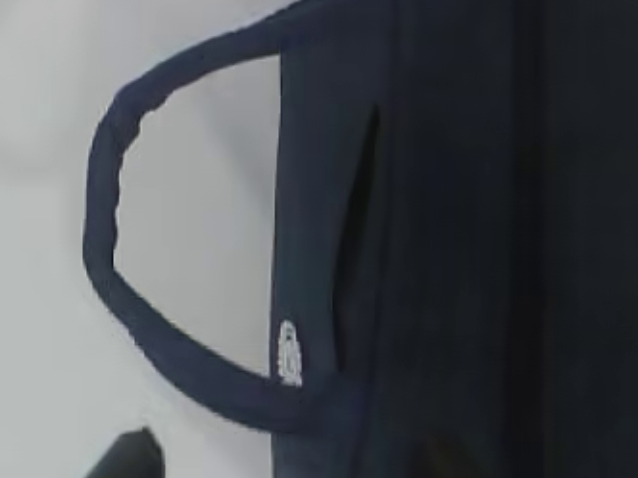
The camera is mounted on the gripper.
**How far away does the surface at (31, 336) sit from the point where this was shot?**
The surface at (31, 336) sits about 41.4 cm away.

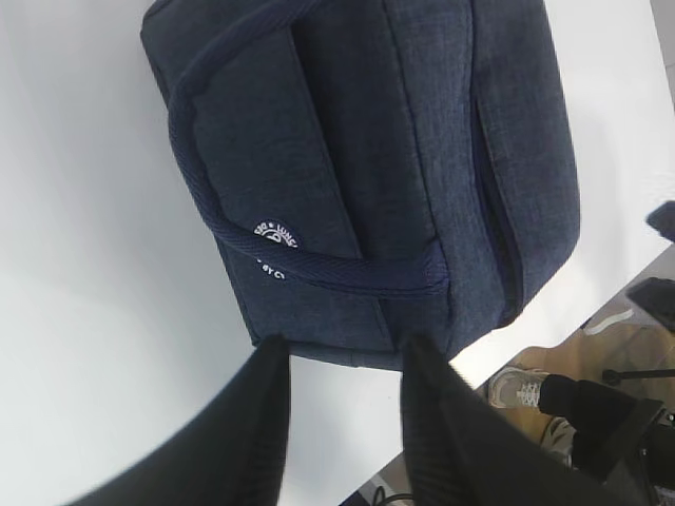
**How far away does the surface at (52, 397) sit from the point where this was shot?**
The surface at (52, 397) sits about 28.1 cm away.

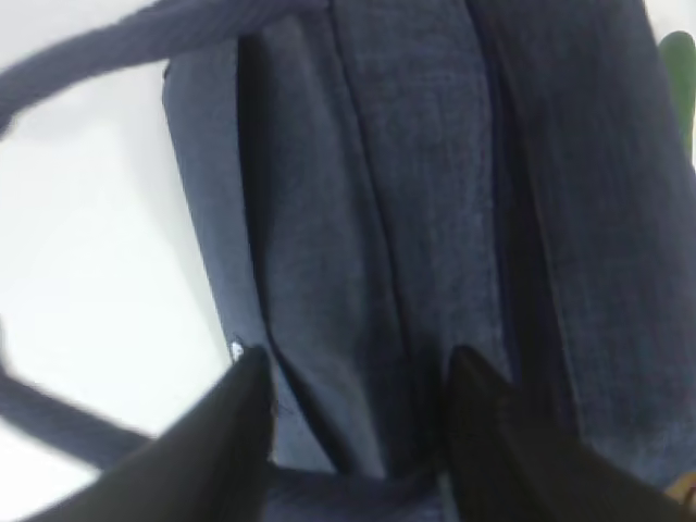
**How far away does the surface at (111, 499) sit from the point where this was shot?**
The surface at (111, 499) sits about 6.5 cm away.

